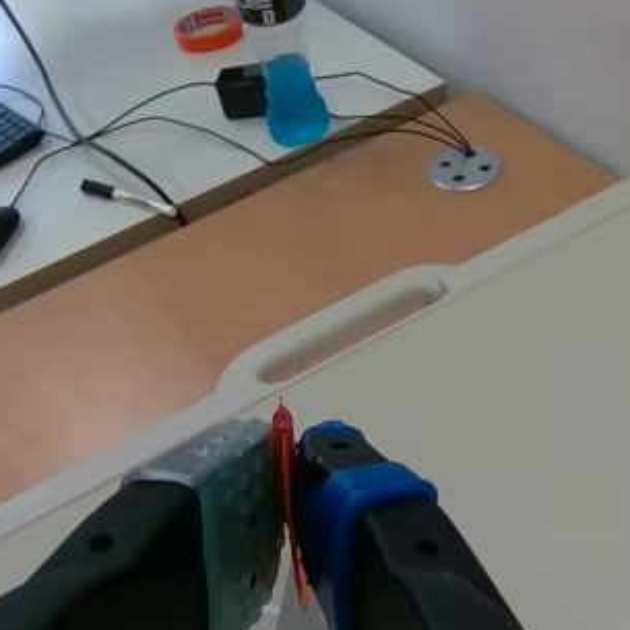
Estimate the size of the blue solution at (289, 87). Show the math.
Real span ≈ 9.0 cm
Edge pixels: (282, 56), (304, 144)
Apparent span = √((304 - 282)² + (144 - 56)²) = 91 px
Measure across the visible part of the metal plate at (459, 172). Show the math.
Real span ≈ 7.0 cm
Edge pixels: (430, 169), (500, 169)
Apparent span = 500 - 430 = 70 px
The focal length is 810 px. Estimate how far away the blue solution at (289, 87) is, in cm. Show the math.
Distance from the camera = focal length · real span / apparent span = 810 · 9.0 / 91 = 80.1 cm
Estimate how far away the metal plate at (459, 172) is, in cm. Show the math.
Distance from the camera = focal length · real span / apparent span = 810 · 7.0 / 70 = 81.0 cm
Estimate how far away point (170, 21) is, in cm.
110.4
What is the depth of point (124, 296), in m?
0.769
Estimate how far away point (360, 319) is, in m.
0.398
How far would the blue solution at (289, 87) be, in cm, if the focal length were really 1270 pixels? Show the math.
Distance from the camera = focal length · real span / apparent span = 1270 · 9.0 / 91 = 125.6 cm
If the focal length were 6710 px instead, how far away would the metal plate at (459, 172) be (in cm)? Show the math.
Distance from the camera = focal length · real span / apparent span = 6710 · 7.0 / 70 = 671.0 cm
